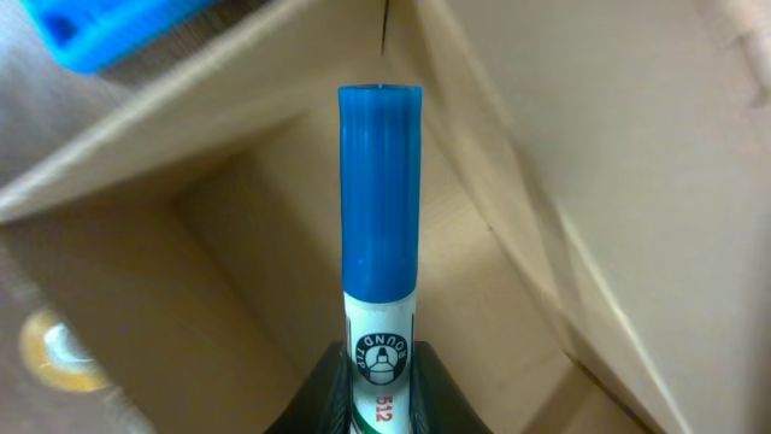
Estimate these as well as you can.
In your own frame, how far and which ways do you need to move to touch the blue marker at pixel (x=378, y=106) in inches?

left: 0.0 inches, up: 2.4 inches, back: 0.1 inches

